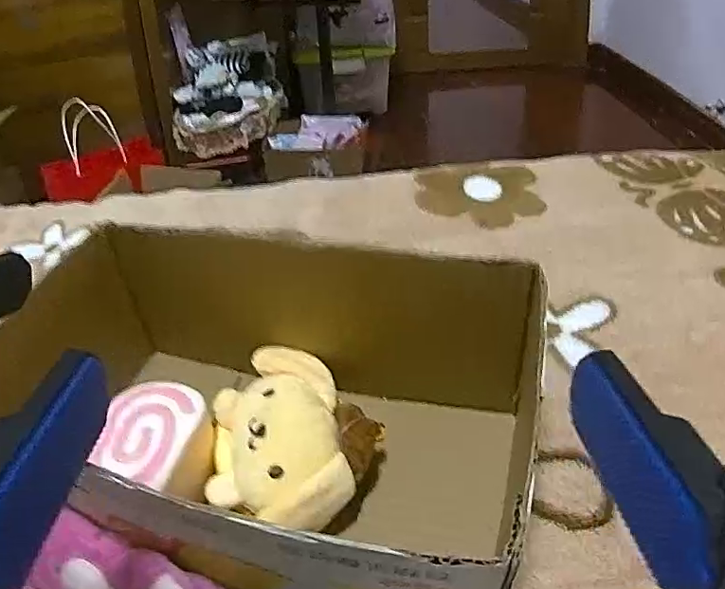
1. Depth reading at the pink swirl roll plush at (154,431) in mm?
265
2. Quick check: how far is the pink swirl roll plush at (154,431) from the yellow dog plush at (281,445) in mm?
62
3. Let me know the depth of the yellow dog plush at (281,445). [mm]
270
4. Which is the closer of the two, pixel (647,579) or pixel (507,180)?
pixel (647,579)
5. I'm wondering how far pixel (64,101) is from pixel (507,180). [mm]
1353
